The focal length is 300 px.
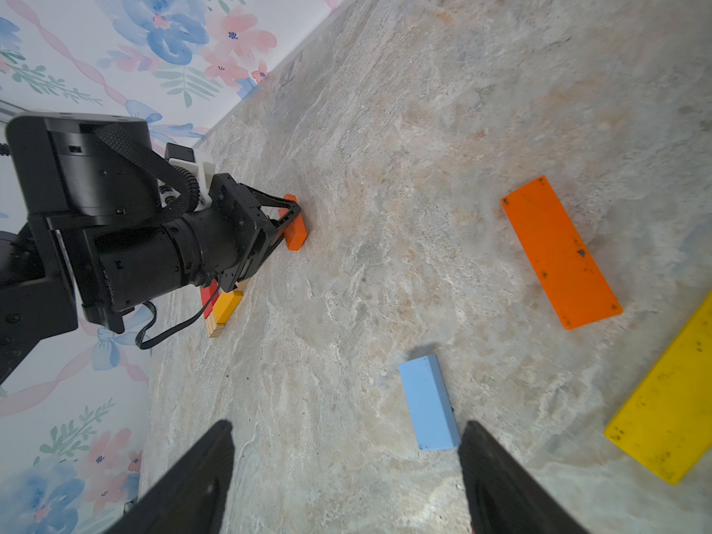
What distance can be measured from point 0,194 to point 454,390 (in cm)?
84.6

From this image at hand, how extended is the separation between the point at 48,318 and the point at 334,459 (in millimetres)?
250

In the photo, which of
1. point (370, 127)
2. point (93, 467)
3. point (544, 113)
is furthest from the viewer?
point (93, 467)

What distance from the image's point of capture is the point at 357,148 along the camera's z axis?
1.081 ft

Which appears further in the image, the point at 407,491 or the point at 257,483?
the point at 257,483

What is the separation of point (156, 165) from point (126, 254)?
2.44 inches

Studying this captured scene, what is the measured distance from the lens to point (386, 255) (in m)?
0.29

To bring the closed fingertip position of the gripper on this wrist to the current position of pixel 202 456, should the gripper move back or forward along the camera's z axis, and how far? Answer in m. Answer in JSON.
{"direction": "back", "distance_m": 0.020}

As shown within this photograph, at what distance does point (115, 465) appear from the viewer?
62.0cm

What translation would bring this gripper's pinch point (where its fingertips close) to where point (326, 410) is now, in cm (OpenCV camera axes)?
(-2.9, 8.7, 21.2)

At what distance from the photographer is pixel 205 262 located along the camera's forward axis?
25.4 cm

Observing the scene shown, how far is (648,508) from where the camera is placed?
162 mm

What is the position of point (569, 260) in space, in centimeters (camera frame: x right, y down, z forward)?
(13.0, -0.4, 18.6)

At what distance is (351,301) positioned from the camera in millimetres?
306

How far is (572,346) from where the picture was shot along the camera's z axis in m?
0.19

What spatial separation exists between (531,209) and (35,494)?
2.874 ft

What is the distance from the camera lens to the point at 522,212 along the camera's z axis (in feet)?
0.68

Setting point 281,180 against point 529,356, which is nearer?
point 529,356

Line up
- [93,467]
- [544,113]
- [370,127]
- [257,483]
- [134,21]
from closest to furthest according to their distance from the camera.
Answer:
1. [544,113]
2. [370,127]
3. [257,483]
4. [134,21]
5. [93,467]

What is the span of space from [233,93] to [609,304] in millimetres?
614

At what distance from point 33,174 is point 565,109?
1.108 ft

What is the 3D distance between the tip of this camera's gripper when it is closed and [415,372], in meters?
0.15

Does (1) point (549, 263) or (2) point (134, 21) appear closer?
(1) point (549, 263)

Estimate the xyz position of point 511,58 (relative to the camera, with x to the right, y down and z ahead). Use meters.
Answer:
(0.122, -0.153, 0.237)

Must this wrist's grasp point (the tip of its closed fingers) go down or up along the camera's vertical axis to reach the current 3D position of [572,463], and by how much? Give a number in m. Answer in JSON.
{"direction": "down", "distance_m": 0.060}

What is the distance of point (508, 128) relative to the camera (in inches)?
9.13

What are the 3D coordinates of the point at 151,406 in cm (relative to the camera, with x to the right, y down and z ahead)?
(-41.8, 26.6, 60.1)
